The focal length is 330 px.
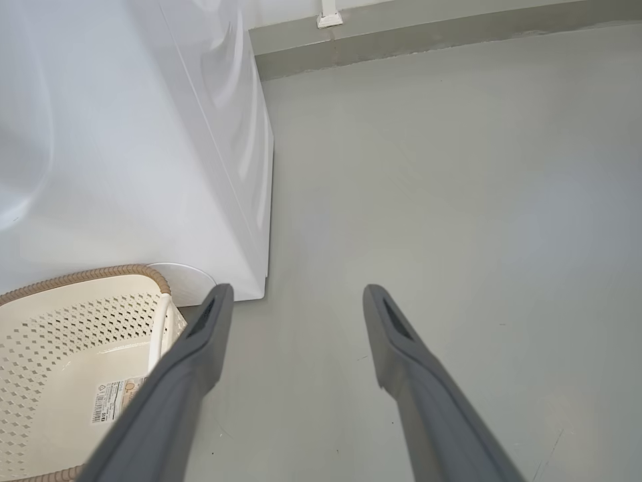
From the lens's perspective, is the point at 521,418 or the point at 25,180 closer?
the point at 25,180

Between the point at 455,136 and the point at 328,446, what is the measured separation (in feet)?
1.849

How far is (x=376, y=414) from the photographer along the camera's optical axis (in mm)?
372

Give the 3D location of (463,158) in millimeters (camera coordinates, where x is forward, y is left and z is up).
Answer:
(606, -251, 146)

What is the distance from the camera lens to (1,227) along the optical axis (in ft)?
1.036

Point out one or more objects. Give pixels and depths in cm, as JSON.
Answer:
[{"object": "washing machine", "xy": [127, 133], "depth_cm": 24.9}]

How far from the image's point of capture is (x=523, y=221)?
50.9 cm

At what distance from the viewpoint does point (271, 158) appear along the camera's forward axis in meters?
0.657

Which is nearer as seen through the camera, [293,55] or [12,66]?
[12,66]

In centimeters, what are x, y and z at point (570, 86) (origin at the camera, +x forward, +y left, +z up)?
(69.1, -50.1, 31.1)

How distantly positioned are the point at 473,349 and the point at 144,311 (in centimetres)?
42.0

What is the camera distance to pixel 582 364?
0.382 m

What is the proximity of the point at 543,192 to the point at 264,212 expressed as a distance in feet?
1.424

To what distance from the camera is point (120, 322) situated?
1.426ft

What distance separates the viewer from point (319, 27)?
894 millimetres

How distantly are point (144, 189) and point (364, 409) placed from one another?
0.331 m

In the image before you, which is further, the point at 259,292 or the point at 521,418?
the point at 259,292

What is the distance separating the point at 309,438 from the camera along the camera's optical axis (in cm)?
36.3
